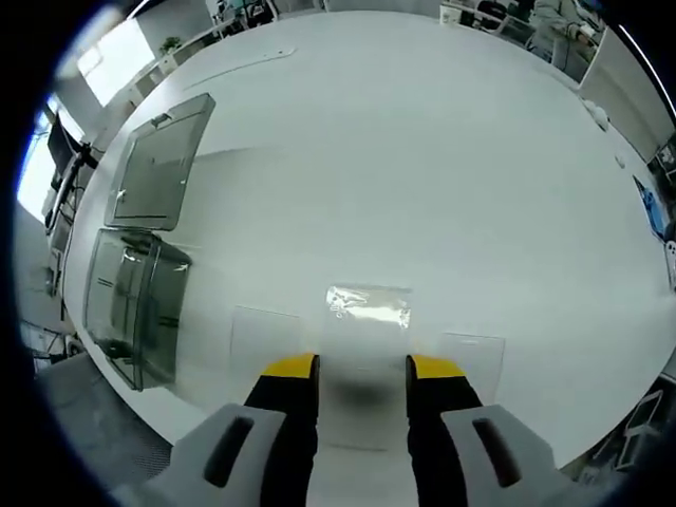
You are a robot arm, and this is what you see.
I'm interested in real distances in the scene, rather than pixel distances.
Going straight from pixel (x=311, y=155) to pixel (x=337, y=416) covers 197 mm.
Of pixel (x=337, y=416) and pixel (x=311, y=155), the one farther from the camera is pixel (x=311, y=155).
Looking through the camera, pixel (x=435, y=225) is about 147 mm away.
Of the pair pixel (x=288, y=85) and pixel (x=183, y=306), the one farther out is pixel (x=288, y=85).
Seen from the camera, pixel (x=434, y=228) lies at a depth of 147 mm.
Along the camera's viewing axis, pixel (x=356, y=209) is 154 mm out.
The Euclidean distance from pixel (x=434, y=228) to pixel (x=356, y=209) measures 56 mm.
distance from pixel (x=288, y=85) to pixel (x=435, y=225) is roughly 266 mm
